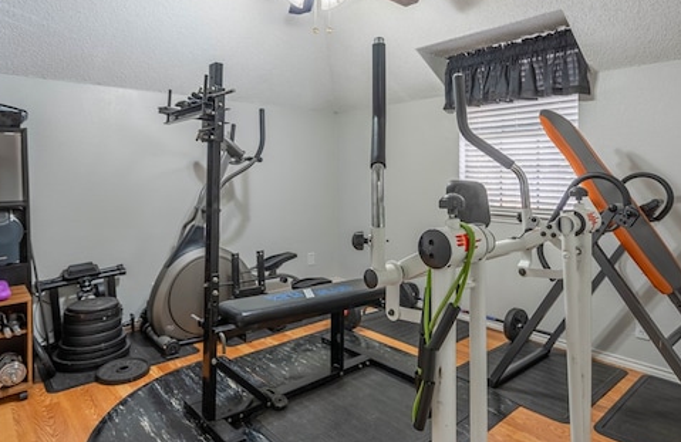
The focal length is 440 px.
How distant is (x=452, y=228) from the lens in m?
1.13

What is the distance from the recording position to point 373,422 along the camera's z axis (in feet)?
7.40

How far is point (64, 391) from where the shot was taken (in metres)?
2.58

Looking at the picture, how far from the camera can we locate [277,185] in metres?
4.29

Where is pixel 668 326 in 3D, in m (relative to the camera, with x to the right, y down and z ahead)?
(2.01, 0.64, 2.69)

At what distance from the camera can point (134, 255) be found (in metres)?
3.48

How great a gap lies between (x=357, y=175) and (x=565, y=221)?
10.4 feet

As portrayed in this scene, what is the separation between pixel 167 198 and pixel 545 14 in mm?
3052

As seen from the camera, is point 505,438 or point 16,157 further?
point 16,157

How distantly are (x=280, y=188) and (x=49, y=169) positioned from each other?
75.7 inches

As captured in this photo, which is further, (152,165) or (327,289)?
(152,165)

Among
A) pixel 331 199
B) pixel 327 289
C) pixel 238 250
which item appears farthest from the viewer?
pixel 331 199

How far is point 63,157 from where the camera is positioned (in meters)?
3.10

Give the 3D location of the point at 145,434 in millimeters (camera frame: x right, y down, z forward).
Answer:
(-945, 1032, 2164)

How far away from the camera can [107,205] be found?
3319mm

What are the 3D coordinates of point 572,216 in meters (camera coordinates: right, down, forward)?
(0.81, -0.02, 1.52)

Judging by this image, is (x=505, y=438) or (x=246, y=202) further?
(x=246, y=202)

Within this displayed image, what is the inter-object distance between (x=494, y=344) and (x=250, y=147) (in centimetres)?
266

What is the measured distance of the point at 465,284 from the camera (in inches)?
44.0

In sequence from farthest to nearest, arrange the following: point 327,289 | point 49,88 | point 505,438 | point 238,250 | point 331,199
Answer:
point 331,199 > point 238,250 > point 49,88 > point 327,289 > point 505,438

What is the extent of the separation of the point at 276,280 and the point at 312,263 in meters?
0.76

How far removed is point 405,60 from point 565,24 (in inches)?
46.5

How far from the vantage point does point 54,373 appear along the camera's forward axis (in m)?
2.75
